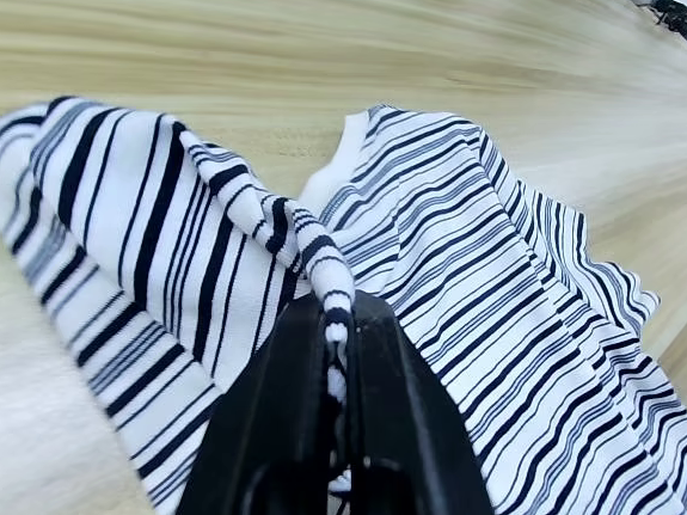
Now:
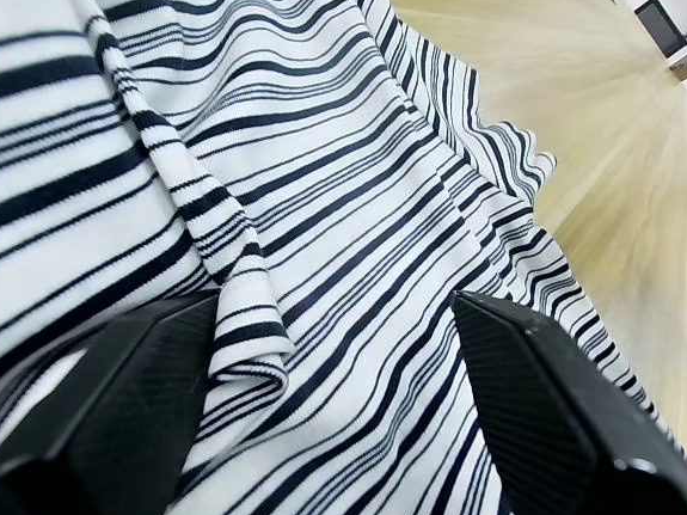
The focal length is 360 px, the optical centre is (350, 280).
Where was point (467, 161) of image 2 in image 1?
[580, 297]
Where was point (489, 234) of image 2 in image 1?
[601, 358]
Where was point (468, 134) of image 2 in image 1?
[579, 272]
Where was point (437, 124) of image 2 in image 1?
[554, 267]
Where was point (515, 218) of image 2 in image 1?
[623, 345]
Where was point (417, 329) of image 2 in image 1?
[546, 438]
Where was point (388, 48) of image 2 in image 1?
[515, 212]
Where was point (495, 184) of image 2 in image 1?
[604, 316]
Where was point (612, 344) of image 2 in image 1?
out of view
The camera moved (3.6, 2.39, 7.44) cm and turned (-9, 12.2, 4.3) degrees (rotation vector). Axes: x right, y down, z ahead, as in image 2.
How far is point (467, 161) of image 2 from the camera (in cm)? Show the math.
Match in image 1: (580, 297)
Lens distortion: small
Corrected for the turn = (580, 297) rotated by (9, -12.2, -4.3) degrees = (484, 228)
Shift in y = 228 − 161 = 67 px
Pixels from centre = 228 − 280 = -52 px
Depth = (focal length × move down − pixels from centre × move ahead) / shift = (360 × 2.39 − (-52) × 7.44) / 67 = (860.4 − (-386.88)) / 67 = 1247.28 / 67 = 18.6 cm
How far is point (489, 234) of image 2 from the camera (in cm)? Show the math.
Match in image 1: (601, 358)
Lens distortion: small
Corrected for the turn = (601, 358) rotated by (9, -12.2, -4.3) degrees = (500, 281)
Shift in y = 281 − 234 = 47 px
Pixels from centre = 281 − 280 = 1 px
Depth = (focal length × move down − pixels from centre × move ahead) / shift = (360 × 2.39 − 1 × 7.44) / 47 = (860.4 − 7.44) / 47 = 852.96 / 47 = 18.1 cm
